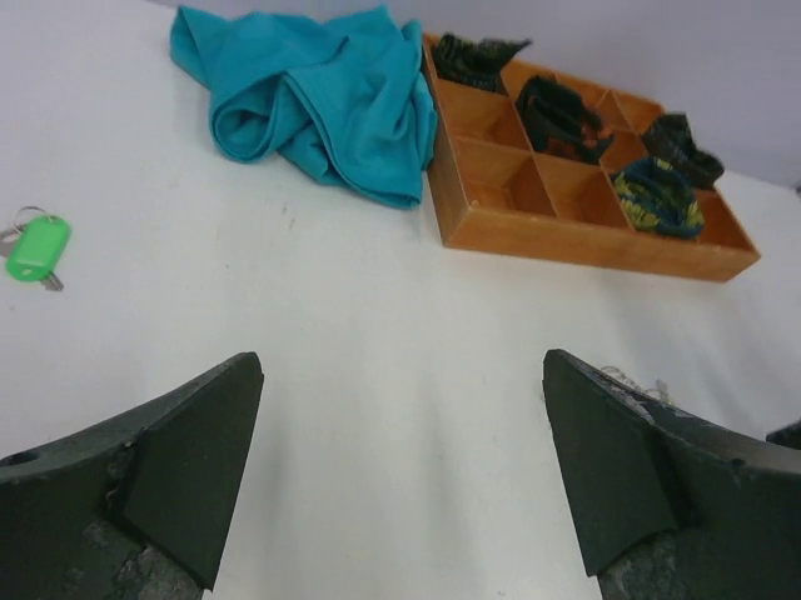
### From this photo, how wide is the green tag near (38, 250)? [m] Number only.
0.025

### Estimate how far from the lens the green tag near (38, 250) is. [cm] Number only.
28.5

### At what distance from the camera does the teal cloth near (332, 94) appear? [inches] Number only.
14.7

